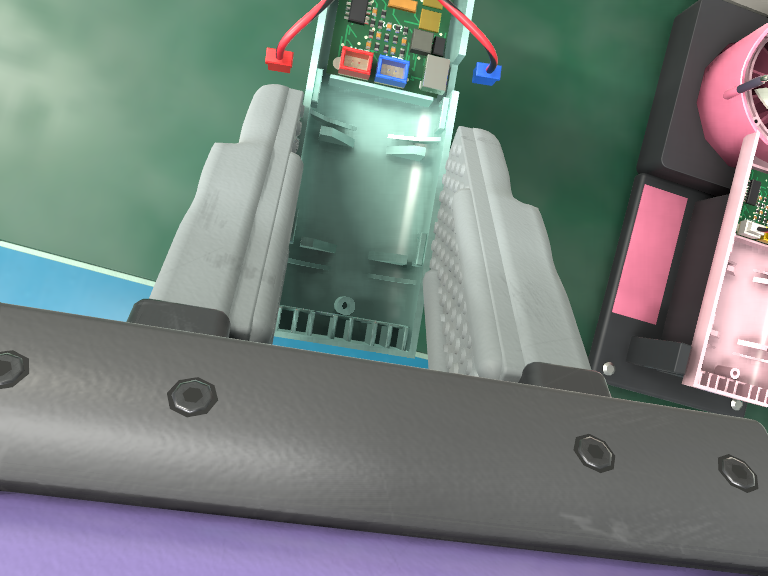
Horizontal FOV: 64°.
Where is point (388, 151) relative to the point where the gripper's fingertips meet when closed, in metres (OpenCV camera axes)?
(0.005, -0.003, 0.005)

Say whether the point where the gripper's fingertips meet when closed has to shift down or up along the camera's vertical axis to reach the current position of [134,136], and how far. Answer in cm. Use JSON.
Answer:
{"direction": "up", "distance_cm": 3.1}

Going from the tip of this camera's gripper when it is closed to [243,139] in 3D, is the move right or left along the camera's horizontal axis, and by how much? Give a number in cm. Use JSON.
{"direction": "left", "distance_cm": 2.4}

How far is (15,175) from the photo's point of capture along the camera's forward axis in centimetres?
24.7

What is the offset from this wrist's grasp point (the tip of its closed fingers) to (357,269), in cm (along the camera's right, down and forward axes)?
(-0.3, 2.7, 0.5)

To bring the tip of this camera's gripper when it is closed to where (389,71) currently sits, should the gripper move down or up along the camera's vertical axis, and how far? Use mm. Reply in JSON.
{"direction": "up", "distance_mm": 21}

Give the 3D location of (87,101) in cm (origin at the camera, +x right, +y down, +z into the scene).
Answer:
(-12.1, -7.6, 25.1)

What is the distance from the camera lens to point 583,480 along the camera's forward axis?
0.212 feet

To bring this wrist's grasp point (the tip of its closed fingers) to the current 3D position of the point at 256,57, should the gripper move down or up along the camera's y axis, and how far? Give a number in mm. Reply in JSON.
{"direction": "up", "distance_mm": 67}

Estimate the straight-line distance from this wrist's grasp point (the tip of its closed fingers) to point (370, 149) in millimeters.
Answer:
7

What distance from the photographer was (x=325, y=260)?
154 millimetres

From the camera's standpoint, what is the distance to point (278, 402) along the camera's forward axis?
63 mm

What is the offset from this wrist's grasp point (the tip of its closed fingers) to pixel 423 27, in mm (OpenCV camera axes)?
(13, -33, 3)

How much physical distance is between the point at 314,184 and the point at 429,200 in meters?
0.029

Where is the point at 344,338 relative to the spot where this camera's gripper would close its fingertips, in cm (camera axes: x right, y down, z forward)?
(-0.6, 4.4, 0.1)

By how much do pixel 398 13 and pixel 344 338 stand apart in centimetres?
8.2

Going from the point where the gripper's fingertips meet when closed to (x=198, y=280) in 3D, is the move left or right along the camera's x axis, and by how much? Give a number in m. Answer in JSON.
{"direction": "left", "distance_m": 0.023}

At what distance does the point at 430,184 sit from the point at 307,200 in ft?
0.101

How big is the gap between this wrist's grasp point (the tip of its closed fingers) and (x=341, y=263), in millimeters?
27

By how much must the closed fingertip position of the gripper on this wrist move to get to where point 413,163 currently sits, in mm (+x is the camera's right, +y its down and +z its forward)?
(11, 0, 7)
